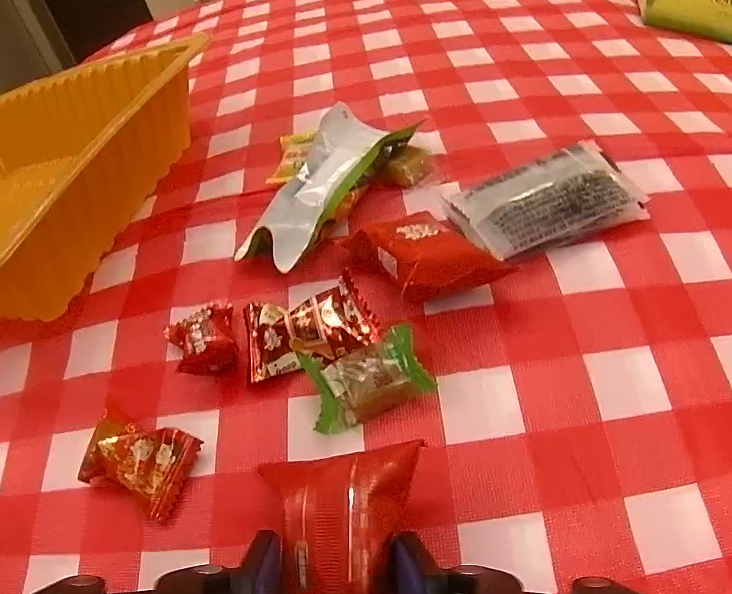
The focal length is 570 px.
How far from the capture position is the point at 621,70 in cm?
33.9

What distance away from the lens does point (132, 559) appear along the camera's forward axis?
6.79 inches

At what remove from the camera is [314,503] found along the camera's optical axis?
125mm

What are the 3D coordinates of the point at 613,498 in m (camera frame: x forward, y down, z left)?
(0.159, 0.060, -0.079)

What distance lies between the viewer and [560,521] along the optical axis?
0.158 metres

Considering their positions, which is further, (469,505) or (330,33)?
(330,33)

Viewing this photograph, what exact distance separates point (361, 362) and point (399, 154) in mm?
123

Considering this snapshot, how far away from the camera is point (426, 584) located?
92 millimetres

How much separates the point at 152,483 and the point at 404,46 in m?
0.350

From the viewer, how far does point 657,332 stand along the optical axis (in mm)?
198

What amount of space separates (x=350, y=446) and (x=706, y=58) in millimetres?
382

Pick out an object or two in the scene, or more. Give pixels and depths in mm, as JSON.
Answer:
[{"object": "empty orange tray", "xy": [31, 184], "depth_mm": 386}, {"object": "red snack packet", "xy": [337, 513], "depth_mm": 122}, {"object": "red candy", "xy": [142, 460], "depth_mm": 184}, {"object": "dark packet", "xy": [549, 199], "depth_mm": 227}, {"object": "green-wrapped sweet", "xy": [372, 379], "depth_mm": 191}, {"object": "silver pouch", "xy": [314, 184], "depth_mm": 256}]

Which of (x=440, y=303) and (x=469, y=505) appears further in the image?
(x=440, y=303)

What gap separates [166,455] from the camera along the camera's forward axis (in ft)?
0.618

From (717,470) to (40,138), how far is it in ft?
1.566

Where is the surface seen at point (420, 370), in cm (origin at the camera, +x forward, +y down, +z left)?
(19.0, 2.4, -1.8)

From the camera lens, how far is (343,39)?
16.82 inches

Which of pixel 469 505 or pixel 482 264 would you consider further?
pixel 482 264
